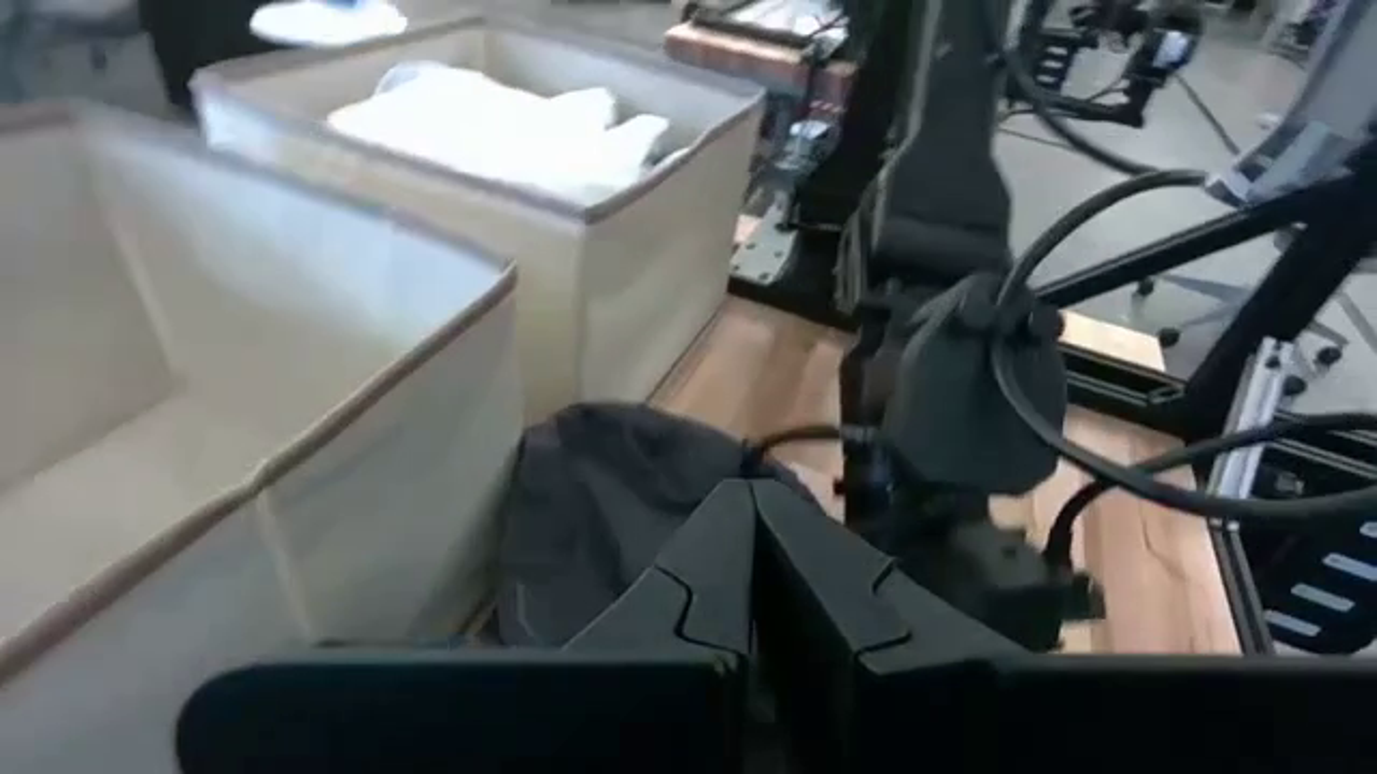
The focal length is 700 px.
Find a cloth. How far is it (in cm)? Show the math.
Pixel: (625, 465)
Edges: (498, 588), (671, 415)
Size in the image = √((671 − 498)² + (588 − 415)²) = 245 px
True size ≈ 14.6 cm
Distance = focal length × true size / size in the image = 700 × 14.6 / 245 = 41.7 cm
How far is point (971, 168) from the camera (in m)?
0.33
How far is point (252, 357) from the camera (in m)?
0.42
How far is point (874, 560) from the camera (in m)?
0.08
